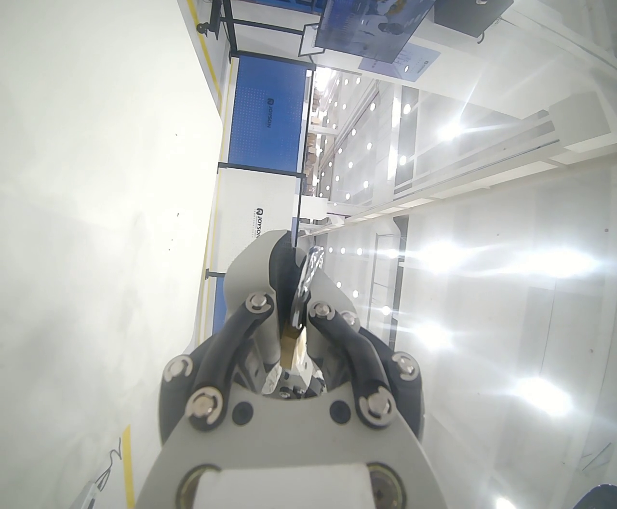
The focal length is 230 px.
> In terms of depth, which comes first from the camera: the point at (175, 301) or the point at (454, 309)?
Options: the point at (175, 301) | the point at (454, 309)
the point at (175, 301)
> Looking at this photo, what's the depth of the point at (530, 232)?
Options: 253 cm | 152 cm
253 cm
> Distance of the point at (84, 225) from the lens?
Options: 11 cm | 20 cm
20 cm
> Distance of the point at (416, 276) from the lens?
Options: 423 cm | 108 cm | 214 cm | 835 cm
423 cm
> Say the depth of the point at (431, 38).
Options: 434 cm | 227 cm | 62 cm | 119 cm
227 cm
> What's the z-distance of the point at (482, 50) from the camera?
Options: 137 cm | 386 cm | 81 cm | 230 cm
230 cm
